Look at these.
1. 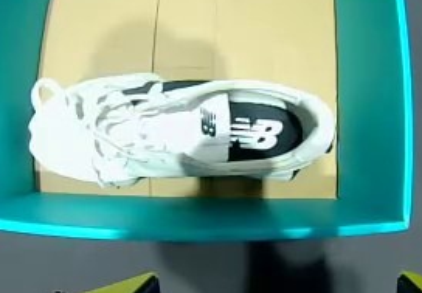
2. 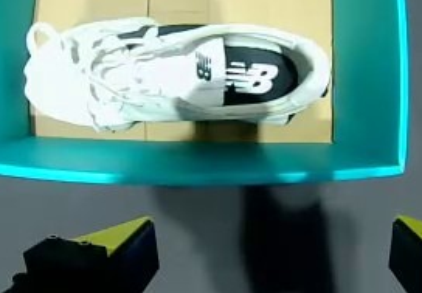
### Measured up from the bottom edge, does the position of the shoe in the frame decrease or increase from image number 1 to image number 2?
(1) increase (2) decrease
1

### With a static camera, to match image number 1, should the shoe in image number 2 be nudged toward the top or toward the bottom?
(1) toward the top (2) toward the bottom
2

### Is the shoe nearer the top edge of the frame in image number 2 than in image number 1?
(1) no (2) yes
2

